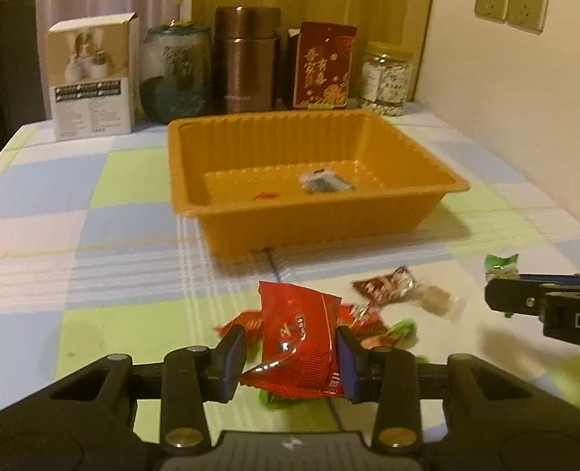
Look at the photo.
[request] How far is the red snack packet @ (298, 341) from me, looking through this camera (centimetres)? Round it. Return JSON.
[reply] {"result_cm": 14}
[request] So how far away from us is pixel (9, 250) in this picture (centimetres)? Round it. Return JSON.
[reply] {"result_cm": 28}
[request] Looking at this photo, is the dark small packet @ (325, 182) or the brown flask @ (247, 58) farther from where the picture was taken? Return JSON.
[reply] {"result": "brown flask"}
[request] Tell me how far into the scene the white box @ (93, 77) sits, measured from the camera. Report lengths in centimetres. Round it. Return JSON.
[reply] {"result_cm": 45}
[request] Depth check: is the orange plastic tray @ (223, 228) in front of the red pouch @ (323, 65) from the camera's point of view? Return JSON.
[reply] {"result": true}
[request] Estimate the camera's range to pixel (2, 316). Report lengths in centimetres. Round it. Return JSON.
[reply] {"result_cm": 22}
